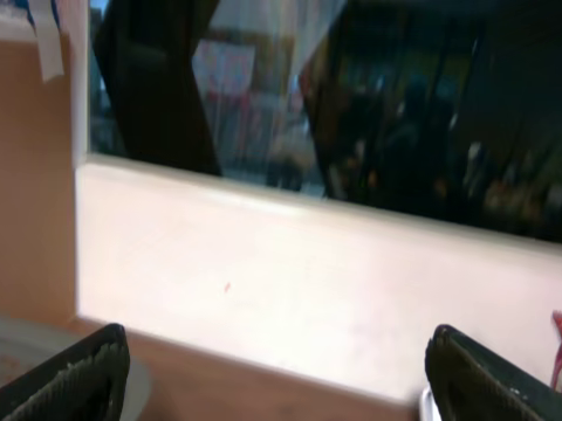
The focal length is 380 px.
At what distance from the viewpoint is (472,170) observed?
669mm

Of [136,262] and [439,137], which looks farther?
[136,262]

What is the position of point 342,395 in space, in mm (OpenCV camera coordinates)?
(126, 382, 779)

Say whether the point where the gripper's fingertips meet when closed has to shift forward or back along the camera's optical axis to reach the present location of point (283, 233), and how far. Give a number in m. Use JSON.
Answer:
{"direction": "forward", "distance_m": 0.637}

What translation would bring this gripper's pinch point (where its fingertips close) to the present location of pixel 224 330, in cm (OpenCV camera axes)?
(-12.0, 22.4, 72.0)

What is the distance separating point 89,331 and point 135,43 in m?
0.62

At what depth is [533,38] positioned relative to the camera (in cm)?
59.8

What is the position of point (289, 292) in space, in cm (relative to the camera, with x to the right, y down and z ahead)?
(1.7, 16.5, 76.3)

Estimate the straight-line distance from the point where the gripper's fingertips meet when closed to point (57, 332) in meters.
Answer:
0.43

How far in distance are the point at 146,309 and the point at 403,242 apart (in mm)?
564

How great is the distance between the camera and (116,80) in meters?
0.74

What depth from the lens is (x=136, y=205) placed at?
2.541ft

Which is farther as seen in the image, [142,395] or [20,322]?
[20,322]

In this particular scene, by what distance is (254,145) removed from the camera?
0.73 m

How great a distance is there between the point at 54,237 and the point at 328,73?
61.5 cm

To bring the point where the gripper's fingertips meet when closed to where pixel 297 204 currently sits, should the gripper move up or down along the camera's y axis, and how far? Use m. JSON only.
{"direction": "up", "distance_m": 0.046}

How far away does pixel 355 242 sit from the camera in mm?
711

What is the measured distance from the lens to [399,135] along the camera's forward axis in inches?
26.51

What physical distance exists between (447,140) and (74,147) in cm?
70.7

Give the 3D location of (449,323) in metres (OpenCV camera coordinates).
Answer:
(0.317, 0.213, 0.718)

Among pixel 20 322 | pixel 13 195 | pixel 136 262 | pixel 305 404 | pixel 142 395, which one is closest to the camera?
pixel 142 395

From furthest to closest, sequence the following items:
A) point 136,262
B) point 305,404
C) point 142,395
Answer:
point 136,262 → point 305,404 → point 142,395

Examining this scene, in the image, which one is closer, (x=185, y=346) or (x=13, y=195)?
(x=13, y=195)

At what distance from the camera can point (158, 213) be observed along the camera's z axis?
0.77 meters

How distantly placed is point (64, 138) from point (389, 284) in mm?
678

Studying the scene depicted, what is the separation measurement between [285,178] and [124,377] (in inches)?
25.51

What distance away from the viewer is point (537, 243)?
26.88 inches
